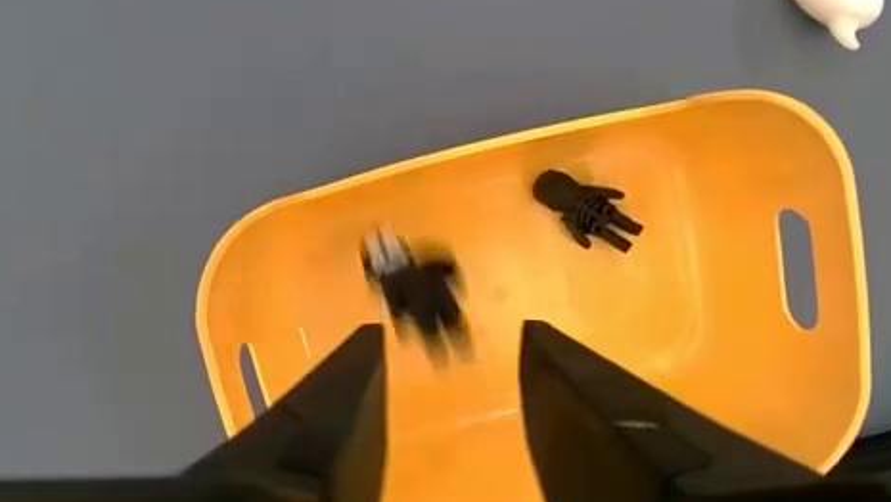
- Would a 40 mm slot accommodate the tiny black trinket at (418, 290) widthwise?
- yep
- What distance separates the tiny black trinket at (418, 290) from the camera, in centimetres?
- 19.3 cm
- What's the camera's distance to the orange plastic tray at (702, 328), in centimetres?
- 19.8 cm
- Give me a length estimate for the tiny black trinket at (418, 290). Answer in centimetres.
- 4.6 cm
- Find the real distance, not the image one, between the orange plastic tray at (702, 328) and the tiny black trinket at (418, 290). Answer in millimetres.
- 91 mm
